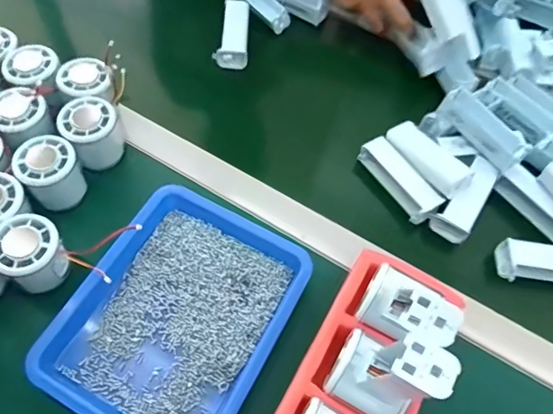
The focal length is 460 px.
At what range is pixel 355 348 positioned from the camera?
356mm

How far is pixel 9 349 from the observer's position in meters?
0.408

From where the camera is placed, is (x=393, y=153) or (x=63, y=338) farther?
(x=393, y=153)

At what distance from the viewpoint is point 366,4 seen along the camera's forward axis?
0.596m

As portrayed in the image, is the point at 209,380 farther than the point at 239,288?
No

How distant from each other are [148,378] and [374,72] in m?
0.526

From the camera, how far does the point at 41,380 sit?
0.372 m

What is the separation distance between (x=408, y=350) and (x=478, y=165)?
32.1 centimetres

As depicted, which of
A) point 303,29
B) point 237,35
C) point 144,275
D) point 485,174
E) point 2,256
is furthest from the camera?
point 303,29

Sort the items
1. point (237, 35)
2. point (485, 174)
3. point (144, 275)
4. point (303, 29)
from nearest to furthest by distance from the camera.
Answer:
point (144, 275), point (485, 174), point (237, 35), point (303, 29)

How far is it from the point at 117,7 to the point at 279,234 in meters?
0.949

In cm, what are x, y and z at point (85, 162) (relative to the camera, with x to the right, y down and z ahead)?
(-19.9, -4.6, 47.5)

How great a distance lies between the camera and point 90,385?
38.4 centimetres

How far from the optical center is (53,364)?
0.384 metres

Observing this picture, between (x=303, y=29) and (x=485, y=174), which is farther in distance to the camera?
(x=303, y=29)

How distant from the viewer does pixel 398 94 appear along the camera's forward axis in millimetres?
693

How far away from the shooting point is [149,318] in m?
0.416

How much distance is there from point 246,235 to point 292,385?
15.6 centimetres

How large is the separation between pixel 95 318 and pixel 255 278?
0.150 meters

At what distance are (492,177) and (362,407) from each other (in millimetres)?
300

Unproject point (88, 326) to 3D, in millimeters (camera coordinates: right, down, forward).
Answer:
(-170, 109, 409)

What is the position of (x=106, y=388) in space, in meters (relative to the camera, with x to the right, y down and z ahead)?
(-0.145, 0.155, 0.385)

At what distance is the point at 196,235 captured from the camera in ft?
1.498
